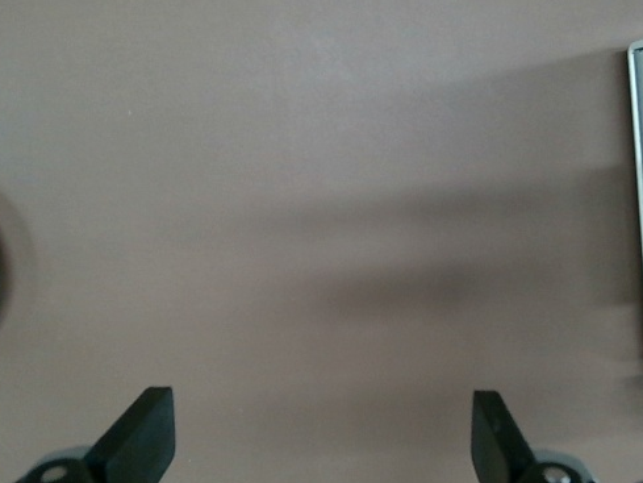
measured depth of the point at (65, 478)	10.0 centimeters
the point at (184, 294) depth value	55.5 centimeters
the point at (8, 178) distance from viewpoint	54.7 centimeters
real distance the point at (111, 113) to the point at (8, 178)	13.1 centimeters
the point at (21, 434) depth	61.3 centimeters
